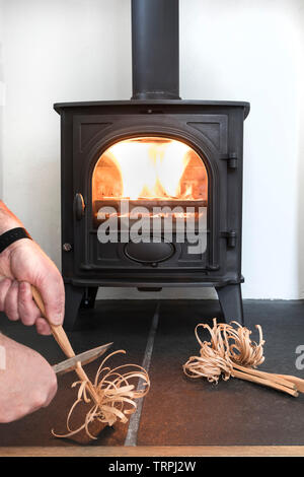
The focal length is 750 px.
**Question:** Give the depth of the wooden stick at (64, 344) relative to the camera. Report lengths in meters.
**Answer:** 1.118

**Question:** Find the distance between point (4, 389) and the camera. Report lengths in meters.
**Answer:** 0.960

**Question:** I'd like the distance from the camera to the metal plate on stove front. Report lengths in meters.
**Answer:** 1.857

